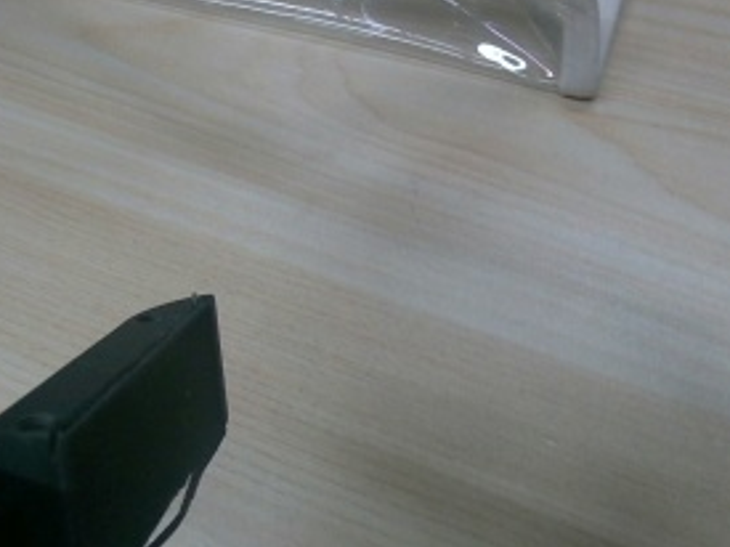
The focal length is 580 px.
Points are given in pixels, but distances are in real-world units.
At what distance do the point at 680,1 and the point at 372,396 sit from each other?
0.498 ft

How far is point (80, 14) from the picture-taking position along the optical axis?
205 mm

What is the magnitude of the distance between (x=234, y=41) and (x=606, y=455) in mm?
161

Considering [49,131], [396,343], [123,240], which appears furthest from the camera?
[49,131]

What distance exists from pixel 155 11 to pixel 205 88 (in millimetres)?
41

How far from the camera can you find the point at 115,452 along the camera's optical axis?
0.217 ft

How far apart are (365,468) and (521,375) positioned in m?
0.041

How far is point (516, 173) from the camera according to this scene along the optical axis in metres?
0.151

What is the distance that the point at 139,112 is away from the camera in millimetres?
181

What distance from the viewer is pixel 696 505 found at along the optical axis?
11.1 centimetres

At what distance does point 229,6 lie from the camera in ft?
0.641

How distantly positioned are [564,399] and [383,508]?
1.81 inches

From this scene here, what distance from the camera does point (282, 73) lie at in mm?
180

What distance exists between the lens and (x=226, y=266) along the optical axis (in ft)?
0.506

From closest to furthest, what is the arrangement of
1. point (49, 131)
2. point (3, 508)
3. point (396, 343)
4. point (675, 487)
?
1. point (3, 508)
2. point (675, 487)
3. point (396, 343)
4. point (49, 131)

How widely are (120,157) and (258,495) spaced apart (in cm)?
10.5

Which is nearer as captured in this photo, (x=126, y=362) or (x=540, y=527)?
(x=126, y=362)

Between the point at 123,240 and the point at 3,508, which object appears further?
the point at 123,240

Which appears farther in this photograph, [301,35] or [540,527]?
[301,35]

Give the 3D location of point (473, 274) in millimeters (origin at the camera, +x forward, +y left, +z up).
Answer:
(141, -27, 0)

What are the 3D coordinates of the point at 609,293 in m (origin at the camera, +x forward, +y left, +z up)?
(0.133, -0.059, -0.005)

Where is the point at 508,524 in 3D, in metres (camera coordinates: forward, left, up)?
(0.117, -0.030, -0.052)

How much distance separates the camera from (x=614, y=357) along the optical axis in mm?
127
